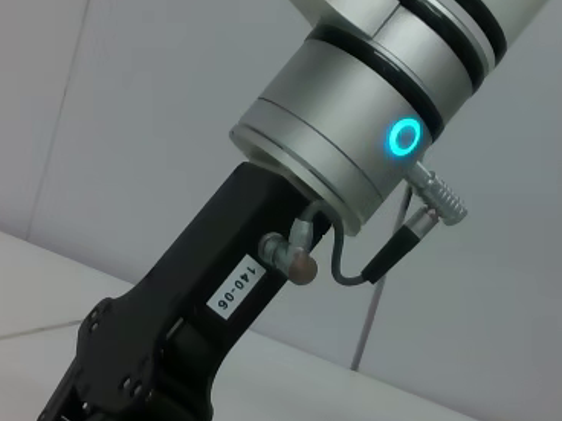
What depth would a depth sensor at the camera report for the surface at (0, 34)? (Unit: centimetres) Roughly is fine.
98 centimetres
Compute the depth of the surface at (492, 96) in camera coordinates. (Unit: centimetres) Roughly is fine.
82 centimetres
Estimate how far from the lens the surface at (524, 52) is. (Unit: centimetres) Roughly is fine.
81 centimetres
